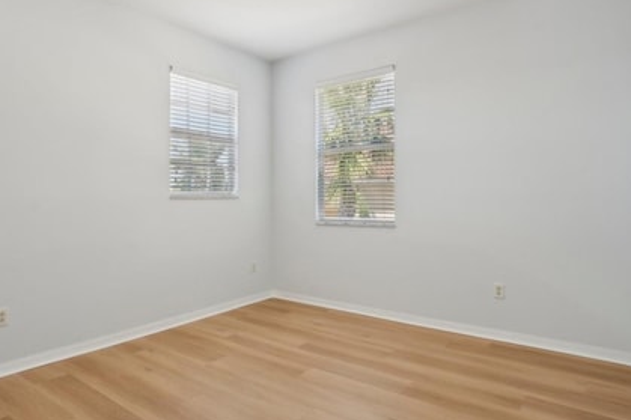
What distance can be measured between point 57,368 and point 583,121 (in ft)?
13.2

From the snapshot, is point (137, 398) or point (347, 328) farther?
point (347, 328)

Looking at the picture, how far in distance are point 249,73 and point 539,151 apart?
2.86 metres

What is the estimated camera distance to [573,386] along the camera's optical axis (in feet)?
8.64

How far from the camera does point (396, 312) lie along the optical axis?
393 cm

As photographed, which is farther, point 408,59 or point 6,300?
point 408,59

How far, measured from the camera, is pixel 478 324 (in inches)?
140

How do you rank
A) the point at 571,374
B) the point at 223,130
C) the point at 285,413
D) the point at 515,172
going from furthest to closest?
the point at 223,130, the point at 515,172, the point at 571,374, the point at 285,413

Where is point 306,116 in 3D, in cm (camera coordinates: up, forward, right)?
(103, 446, -13)

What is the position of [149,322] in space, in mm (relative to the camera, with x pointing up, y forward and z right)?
(-966, 3396, -1437)

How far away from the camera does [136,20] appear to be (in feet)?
10.6

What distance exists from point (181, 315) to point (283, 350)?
3.83ft

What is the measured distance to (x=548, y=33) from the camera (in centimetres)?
323

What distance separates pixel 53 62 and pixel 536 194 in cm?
369

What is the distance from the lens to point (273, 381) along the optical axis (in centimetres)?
254

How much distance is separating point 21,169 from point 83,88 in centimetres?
77

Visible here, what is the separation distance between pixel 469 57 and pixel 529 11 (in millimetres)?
498

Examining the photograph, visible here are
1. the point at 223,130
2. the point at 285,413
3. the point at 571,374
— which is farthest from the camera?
the point at 223,130

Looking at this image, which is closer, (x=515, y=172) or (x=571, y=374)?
(x=571, y=374)

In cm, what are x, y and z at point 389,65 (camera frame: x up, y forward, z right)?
(137, 392, 66)

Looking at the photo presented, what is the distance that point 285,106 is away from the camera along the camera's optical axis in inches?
182

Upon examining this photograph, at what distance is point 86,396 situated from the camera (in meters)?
2.22

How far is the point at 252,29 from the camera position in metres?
3.75
